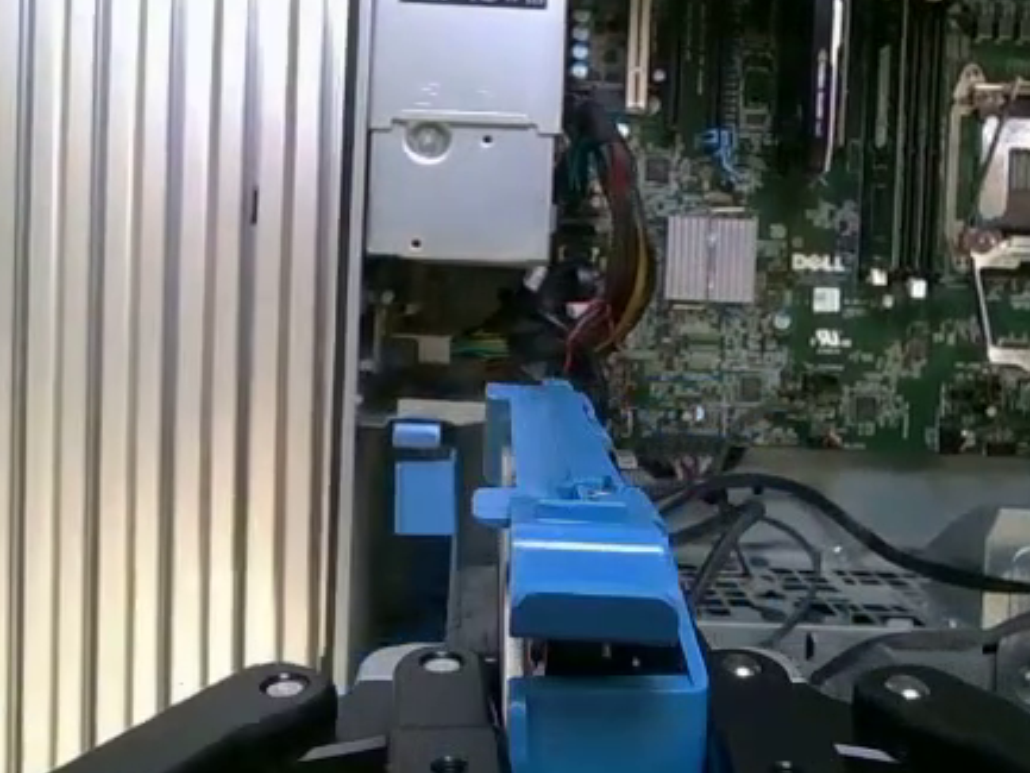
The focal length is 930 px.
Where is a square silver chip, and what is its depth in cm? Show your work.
Pixel: (712, 250)
Edge pixels: (709, 300), (712, 217)
Size in the image = sqrt((712 - 709)^2 + (300 - 217)^2) = 83 px
True size ≈ 4.1 cm
Distance = focal length * true size / size in the image = 930 * 4.1 / 83 = 45.9 cm
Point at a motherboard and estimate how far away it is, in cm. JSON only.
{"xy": [912, 103], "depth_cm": 45.4}
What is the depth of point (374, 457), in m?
0.336
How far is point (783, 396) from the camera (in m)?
0.465
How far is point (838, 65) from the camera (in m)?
0.391
